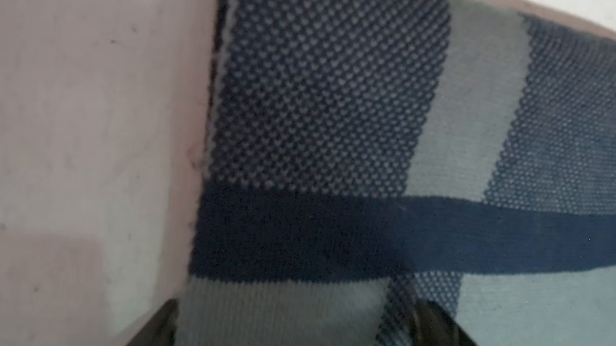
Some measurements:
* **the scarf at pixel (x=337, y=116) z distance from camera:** 0.082 m
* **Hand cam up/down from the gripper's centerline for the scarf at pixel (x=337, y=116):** up
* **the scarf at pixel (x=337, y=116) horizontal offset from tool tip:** 0.009 m to the right
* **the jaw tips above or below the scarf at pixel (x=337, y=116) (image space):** below
